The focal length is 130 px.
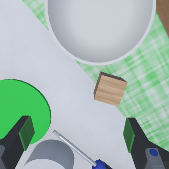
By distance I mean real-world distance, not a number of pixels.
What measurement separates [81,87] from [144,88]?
3.02 inches

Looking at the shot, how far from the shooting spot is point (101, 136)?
0.565 feet

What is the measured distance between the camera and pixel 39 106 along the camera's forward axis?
16.3cm

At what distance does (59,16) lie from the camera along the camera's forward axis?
0.131 meters

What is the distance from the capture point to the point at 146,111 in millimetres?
160

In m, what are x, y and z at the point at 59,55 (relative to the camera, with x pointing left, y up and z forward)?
(0.029, 0.034, 0.151)

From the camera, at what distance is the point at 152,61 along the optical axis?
14.6 centimetres

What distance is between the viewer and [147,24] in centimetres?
12.0

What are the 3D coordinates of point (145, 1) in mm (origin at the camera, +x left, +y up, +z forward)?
(-57, 77, 120)

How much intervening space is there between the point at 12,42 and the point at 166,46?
0.573 ft

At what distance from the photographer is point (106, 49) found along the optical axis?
13.8 centimetres

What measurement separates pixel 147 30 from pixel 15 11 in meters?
0.138

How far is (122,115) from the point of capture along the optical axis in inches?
6.42

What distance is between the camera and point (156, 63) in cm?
14.6

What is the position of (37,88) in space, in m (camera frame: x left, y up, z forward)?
(0.059, -0.006, 0.162)
